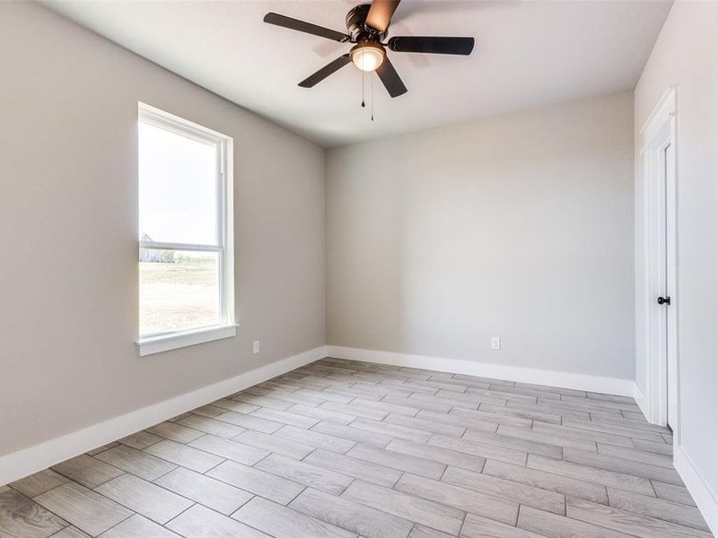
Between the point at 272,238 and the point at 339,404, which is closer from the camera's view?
the point at 339,404

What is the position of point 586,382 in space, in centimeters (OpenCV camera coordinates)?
(212, 106, 344)

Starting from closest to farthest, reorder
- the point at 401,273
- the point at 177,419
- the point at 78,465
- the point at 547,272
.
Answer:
the point at 78,465
the point at 177,419
the point at 547,272
the point at 401,273

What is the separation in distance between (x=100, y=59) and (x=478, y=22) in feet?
8.11

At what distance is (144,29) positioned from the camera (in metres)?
2.36

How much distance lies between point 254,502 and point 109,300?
1.64 metres

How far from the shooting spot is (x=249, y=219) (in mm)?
3646

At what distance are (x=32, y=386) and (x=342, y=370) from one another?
270 centimetres

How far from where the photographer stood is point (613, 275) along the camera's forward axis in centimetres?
334

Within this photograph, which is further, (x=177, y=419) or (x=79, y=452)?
(x=177, y=419)

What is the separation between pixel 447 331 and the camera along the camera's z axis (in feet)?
13.4

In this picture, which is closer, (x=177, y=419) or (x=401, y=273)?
(x=177, y=419)

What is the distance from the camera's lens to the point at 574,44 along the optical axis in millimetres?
2523

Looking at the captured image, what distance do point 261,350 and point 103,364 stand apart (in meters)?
1.52

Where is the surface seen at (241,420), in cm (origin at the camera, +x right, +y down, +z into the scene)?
(-90, 116, 283)

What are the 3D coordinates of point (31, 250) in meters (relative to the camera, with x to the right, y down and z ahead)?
(-1.88, -0.11, 2.12)

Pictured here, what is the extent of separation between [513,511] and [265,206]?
10.7ft

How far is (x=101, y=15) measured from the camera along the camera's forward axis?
224 cm

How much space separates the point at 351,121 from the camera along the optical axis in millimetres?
3891

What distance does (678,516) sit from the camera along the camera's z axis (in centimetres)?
170

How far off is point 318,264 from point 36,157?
2.96m

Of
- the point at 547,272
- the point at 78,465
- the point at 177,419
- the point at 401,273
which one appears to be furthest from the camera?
the point at 401,273

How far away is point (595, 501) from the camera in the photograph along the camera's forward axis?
71.9 inches
